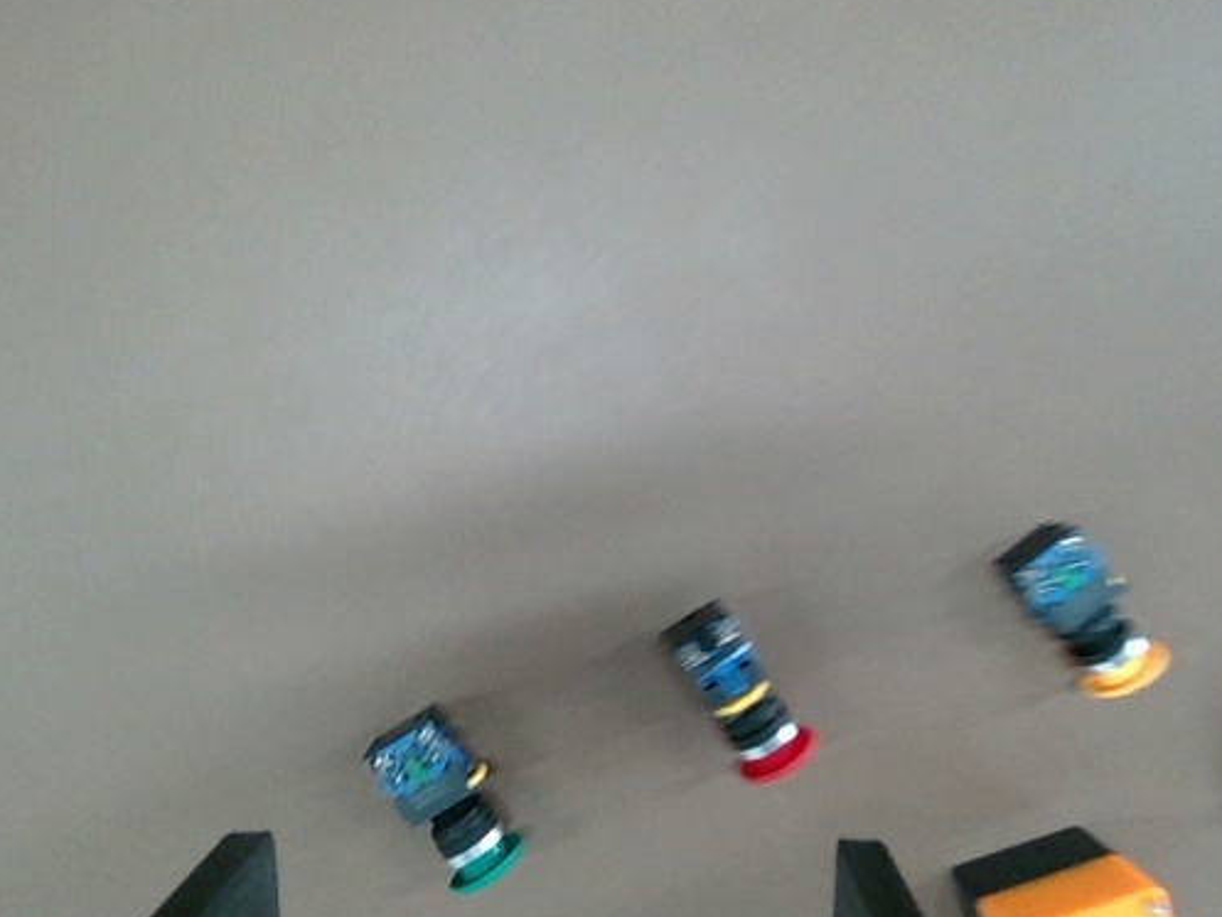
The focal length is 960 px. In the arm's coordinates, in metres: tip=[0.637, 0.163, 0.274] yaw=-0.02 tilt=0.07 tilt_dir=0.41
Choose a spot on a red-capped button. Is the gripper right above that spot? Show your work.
Red-capped button: at (736, 701)
Where the gripper would land: (562, 594)
Offset right in the image ~ 0.075 m
Offset up in the image ~ -0.044 m
Image right, in the arm's axes = (cos(yaw), sin(yaw)) = (cos(-0.02), sin(-0.02)) = (1.000, -0.020)
Image up, in the arm's axes = (-sin(yaw), cos(yaw)) = (0.020, 1.000)
Move = offset right * image right + offset up * image up = 0.075 * (1.000, -0.020) + (-0.044) * (0.020, 1.000) = (0.074, -0.045) m
Target = tip + move = (0.637, 0.163) + (0.074, -0.045) = (0.711, 0.118) m
Length of the move = sqrt(0.074**2 + (-0.045)**2) = 0.087 m
Lined up (within 0.02 m)? 0.087 >= 0.02, so no
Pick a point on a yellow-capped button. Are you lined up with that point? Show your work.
Yellow-capped button: at (1085, 610)
Where the gripper would land: (562, 594)
Offset right in the image ~ 0.238 m
Offset up in the image ~ -0.009 m
Image right, in the arm's axes = (cos(yaw), sin(yaw)) = (cos(-0.02), sin(-0.02)) = (1.000, -0.020)
Image up, in the arm's axes = (-sin(yaw), cos(yaw)) = (0.020, 1.000)
Move = offset right * image right + offset up * image up = 0.238 * (1.000, -0.020) + (-0.009) * (0.020, 1.000) = (0.238, -0.014) m
Target = tip + move = (0.637, 0.163) + (0.238, -0.014) = (0.875, 0.149) m
Length of the move = sqrt(0.238**2 + (-0.014)**2) = 0.238 m
Lined up (within 0.02 m)? 0.238 >= 0.02, so no
